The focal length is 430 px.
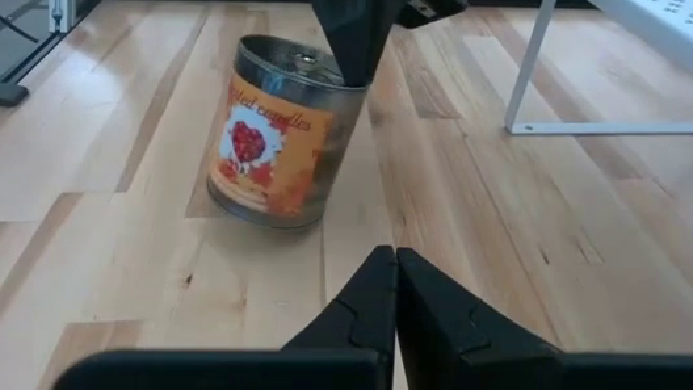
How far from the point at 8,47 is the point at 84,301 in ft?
1.184

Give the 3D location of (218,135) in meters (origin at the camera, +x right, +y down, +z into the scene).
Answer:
(-0.102, -0.047, 0.345)

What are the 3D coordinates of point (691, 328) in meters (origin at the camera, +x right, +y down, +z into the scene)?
(0.188, 0.073, 0.229)

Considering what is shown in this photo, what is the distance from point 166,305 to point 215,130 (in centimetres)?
16.4

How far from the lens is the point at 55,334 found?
214mm

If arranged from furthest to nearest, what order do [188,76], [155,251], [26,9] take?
[26,9] > [188,76] > [155,251]

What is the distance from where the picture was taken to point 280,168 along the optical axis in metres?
0.227

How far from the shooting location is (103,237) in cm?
26.2

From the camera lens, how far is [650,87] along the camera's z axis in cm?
43.9

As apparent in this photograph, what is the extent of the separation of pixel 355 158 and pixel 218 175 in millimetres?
120

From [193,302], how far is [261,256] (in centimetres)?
4.5

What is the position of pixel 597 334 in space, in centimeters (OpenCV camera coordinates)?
(13.4, 7.4, 22.5)

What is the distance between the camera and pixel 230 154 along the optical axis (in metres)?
0.231

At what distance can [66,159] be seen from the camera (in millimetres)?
315

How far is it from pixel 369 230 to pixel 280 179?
74 mm

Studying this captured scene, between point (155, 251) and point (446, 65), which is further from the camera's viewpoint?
point (446, 65)

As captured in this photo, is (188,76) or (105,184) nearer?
(105,184)

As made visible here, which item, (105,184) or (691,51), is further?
(105,184)

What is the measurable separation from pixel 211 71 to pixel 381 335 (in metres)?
0.412

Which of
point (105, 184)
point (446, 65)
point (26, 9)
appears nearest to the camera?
point (105, 184)

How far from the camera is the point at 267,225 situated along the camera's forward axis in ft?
0.818

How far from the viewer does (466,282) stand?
0.810ft

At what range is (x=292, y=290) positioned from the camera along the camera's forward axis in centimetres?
23.9
